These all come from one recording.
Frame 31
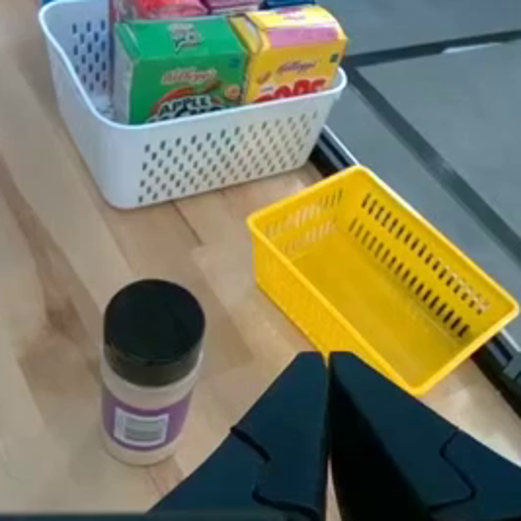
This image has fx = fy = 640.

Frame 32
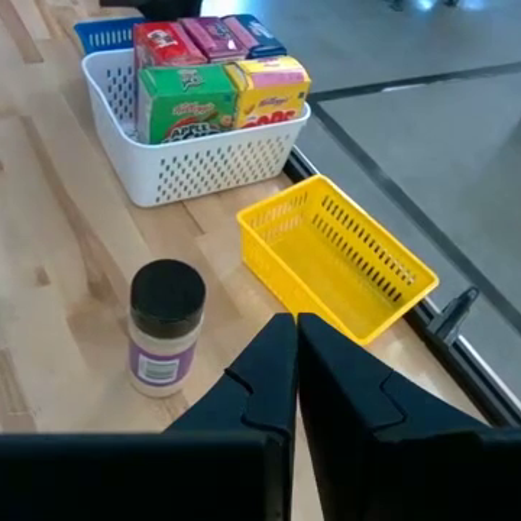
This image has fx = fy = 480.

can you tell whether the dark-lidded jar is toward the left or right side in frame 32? left
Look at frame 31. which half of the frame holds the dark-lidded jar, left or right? left
